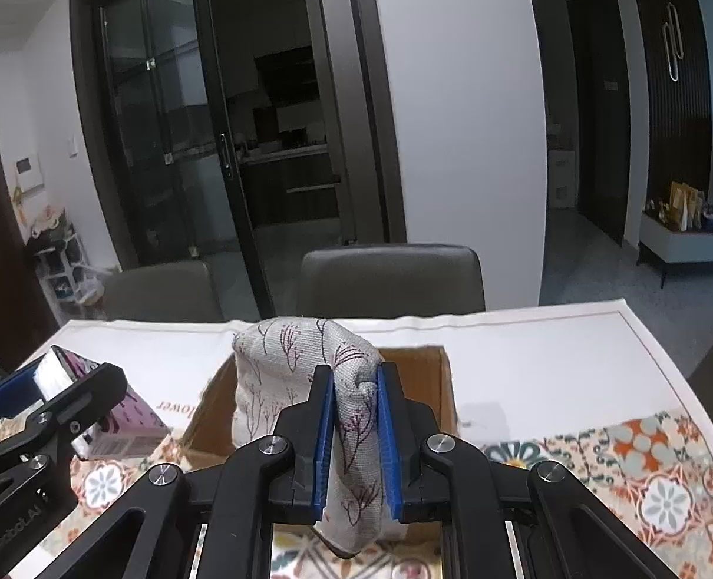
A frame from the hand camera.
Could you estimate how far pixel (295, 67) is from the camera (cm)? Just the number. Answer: 298.5
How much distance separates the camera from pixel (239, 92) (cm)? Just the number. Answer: 313.3
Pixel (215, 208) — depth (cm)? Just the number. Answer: 163.7
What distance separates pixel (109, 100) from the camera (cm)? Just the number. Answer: 136.9
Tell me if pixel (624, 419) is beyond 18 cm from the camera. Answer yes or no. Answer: Yes
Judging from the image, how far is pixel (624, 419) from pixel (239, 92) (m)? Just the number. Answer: 3.827
